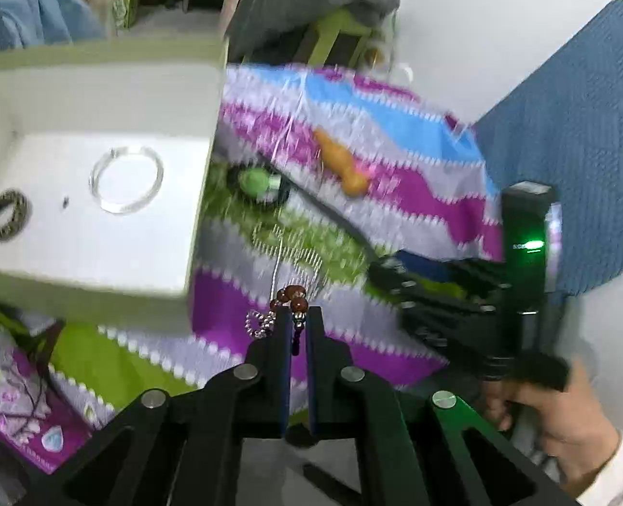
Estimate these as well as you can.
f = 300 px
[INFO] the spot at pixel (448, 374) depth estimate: 26.9 centimetres
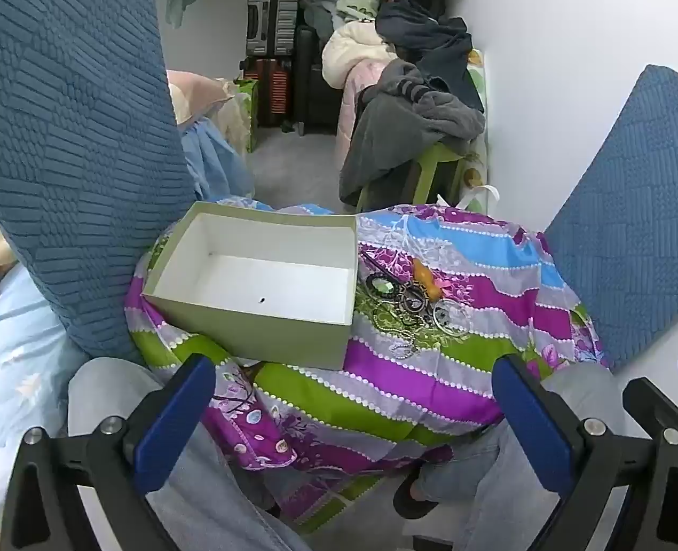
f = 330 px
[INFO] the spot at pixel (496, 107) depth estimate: 92.3 centimetres
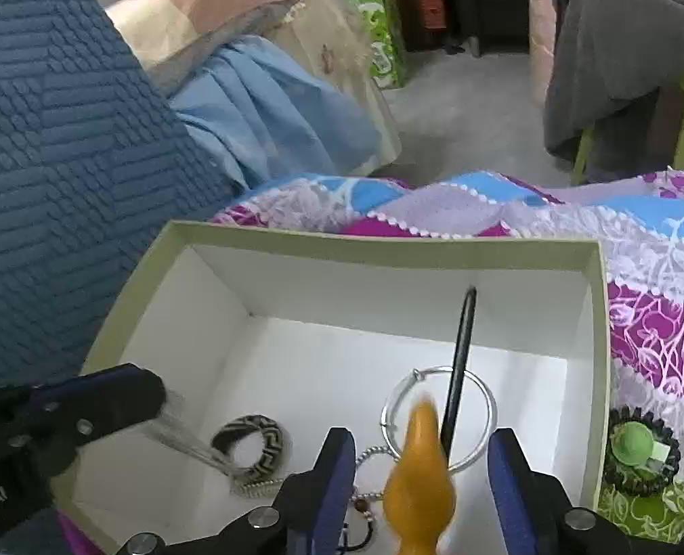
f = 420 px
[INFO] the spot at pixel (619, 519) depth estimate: 15.3 centimetres
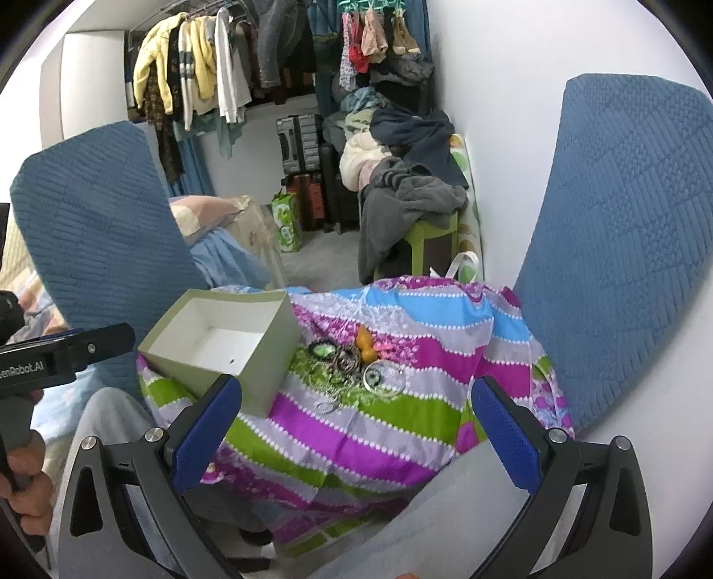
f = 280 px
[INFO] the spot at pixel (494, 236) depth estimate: 81.7 centimetres
